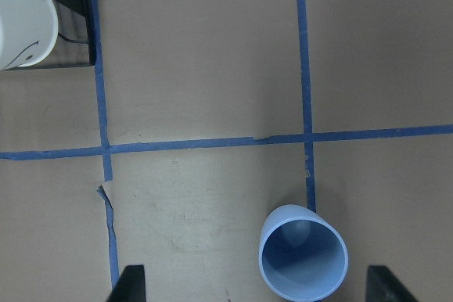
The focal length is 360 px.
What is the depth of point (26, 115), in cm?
43.7
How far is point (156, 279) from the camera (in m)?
0.44
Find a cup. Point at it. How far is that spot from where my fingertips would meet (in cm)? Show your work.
Where the fingertips would meet: pixel (253, 273), depth ≈ 16.0 cm
Cup: pixel (303, 253), depth ≈ 41.2 cm
Ahead = object depth − fingertip depth = 41.2 − 16.0 = 25.2 cm
Right of the fingertips ≈ 7.7 cm
Down from the fingertips ≈ 6.8 cm
Distance = √(ahead² + right² + down²) = √(25.2² + 7.7² + 6.8²) = 27.2 cm
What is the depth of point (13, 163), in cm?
44.1
